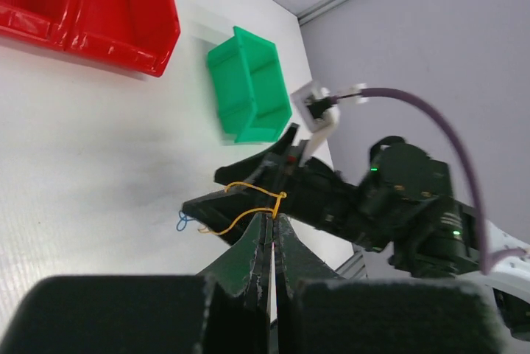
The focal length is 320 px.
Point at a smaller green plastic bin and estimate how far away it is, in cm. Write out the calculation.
Pixel: (243, 60)
Endpoints: (234, 27), (262, 141)
Size in pixels = sqrt((262 - 234)^2 + (141 - 27)^2) = 117 px
Actual size: about 19.1 cm
Depth = focal length * actual size / size in pixels = 320 * 19.1 / 117 = 52.2 cm
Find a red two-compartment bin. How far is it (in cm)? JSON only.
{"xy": [121, 32], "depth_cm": 41.9}
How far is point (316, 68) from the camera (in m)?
0.923
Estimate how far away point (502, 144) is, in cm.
72.3
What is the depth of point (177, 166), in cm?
45.2
